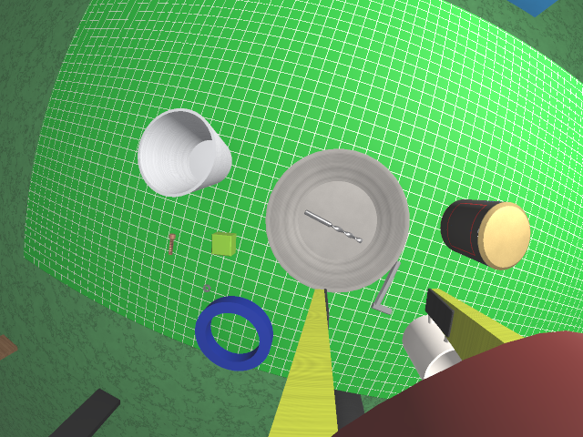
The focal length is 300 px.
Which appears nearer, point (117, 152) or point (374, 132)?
point (374, 132)

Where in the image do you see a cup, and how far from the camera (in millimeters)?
(182,154), 365 millimeters

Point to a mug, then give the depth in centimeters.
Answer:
[428,347], 30.9 centimeters

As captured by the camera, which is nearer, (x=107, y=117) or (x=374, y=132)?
(x=374, y=132)

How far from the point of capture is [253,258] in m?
0.392

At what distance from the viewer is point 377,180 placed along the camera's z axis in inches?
14.12

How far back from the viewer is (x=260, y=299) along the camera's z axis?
1.301 feet

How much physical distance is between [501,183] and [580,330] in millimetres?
372

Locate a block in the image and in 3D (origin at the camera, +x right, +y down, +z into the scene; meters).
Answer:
(223, 244), at (-0.084, 0.032, 0.367)

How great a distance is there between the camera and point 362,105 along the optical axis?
36.4 cm

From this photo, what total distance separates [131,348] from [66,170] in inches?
50.48

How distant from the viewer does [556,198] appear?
349 mm

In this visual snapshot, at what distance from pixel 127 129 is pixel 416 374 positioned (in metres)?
0.571

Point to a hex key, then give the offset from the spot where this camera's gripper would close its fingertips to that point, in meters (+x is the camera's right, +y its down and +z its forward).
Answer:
(384,289), offset (0.080, 0.054, 0.236)

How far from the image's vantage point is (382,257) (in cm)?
36.5

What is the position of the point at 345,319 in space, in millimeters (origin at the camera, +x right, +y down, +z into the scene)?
(73, 137, 390)

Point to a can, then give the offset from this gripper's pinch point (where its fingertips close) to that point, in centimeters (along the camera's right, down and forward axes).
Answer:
(486, 231), offset (15.5, -2.7, 12.1)

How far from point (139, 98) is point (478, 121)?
1.612 feet

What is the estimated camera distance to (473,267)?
1.215ft

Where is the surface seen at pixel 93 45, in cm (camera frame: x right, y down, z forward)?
(-34.9, -29.7, 38.5)

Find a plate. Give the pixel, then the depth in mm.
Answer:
[349,207], 373 mm

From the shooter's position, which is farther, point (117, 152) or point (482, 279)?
point (117, 152)

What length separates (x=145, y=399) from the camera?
136.1cm
